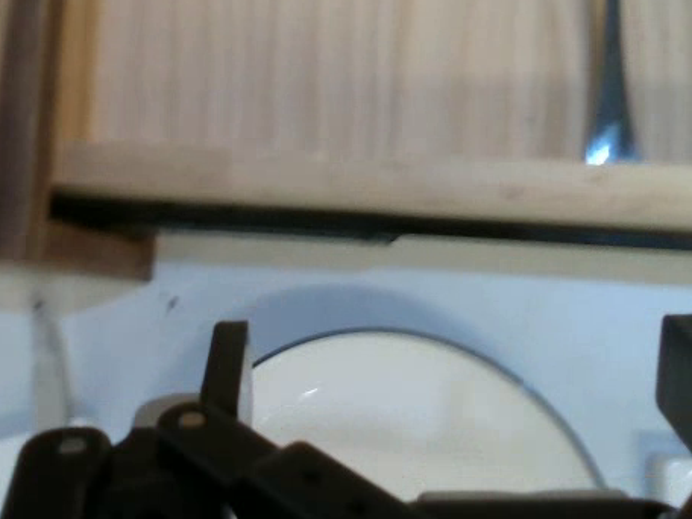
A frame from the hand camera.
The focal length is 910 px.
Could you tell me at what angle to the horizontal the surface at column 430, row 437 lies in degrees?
13°.
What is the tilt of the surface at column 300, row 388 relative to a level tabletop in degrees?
30°.
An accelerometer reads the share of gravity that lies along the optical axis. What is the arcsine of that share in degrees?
81°.
